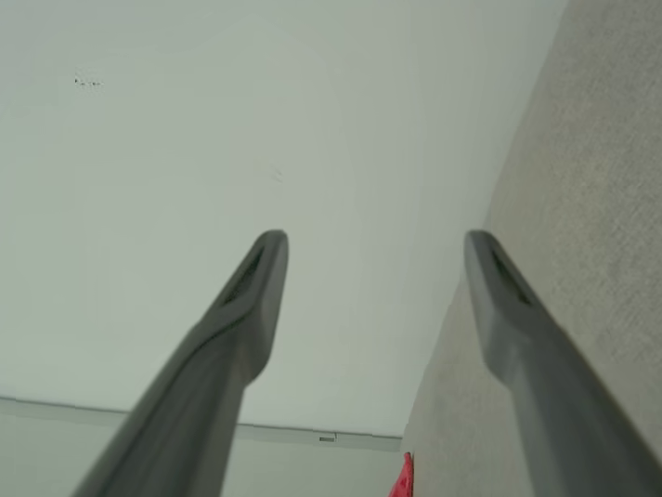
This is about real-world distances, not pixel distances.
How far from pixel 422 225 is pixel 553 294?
0.407 m

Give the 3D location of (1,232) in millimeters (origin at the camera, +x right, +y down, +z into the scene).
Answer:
(-533, -27, 770)

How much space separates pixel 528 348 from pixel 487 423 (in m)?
0.313

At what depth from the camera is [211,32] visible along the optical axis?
538 millimetres

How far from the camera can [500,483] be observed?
31.6 cm

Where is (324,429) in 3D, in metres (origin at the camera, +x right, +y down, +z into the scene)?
(-0.013, 0.412, 1.069)

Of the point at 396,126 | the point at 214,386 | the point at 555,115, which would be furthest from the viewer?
the point at 396,126

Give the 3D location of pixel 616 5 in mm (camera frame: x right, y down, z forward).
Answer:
(167, -143, 242)

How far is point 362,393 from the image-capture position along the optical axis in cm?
96.7

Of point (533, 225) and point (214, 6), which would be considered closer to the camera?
point (533, 225)

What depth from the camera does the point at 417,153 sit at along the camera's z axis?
601 millimetres

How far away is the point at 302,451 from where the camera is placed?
3.408 ft

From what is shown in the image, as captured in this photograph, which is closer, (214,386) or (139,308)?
(214,386)

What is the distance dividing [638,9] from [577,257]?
0.455ft

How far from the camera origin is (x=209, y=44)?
0.546 meters

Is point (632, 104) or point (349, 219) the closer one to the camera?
point (632, 104)

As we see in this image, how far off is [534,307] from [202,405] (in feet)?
0.193

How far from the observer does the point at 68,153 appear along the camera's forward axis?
0.665 m

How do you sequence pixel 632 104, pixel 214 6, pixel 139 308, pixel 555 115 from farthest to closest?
pixel 139 308 > pixel 214 6 > pixel 555 115 > pixel 632 104

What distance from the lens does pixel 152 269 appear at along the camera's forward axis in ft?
2.605

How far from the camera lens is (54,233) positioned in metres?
0.764

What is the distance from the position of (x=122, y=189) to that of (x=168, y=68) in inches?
8.33

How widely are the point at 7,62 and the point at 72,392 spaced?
73.4 centimetres
